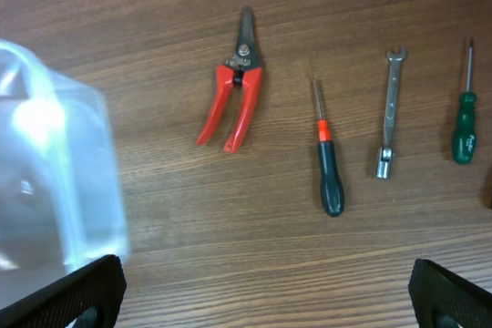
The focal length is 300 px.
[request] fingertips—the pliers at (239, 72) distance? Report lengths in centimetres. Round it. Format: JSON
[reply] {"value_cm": 27}
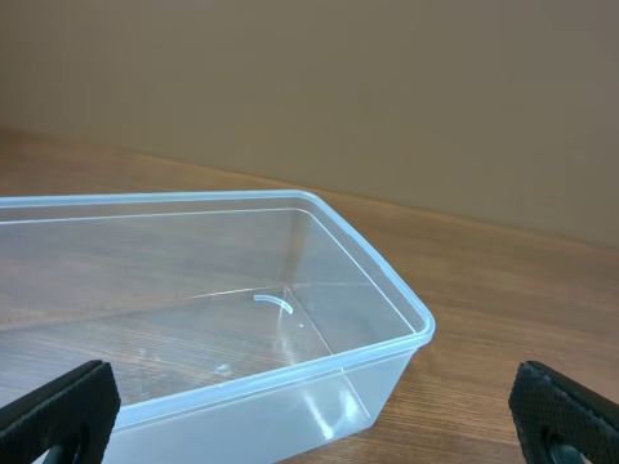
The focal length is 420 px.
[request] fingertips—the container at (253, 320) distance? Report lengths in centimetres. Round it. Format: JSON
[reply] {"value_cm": 27}
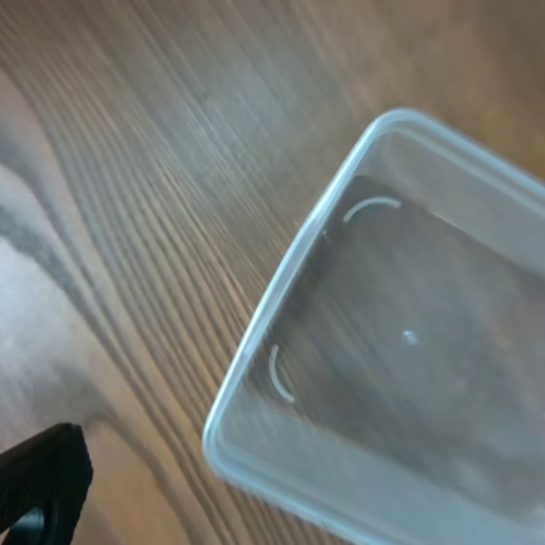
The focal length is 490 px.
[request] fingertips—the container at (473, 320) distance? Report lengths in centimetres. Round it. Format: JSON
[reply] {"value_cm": 26}
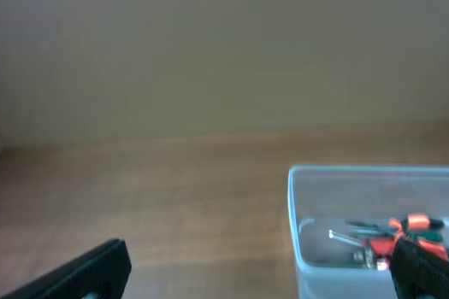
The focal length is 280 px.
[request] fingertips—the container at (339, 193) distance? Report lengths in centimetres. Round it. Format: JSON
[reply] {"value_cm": 39}
